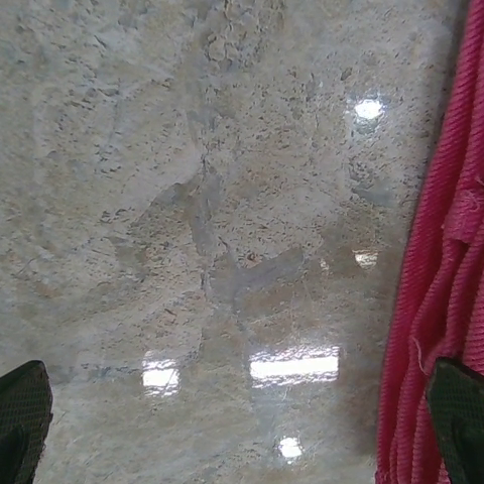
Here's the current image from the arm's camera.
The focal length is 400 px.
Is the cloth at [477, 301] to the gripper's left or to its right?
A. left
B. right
B

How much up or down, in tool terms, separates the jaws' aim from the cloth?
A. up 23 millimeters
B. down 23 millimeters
A

